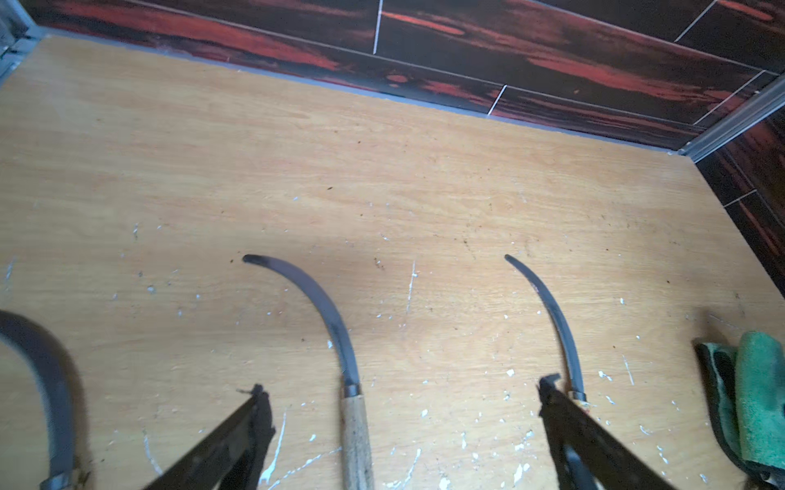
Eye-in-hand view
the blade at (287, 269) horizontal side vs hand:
left
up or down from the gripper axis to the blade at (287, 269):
down
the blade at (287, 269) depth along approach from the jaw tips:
18 cm
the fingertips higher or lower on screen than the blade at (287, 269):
lower
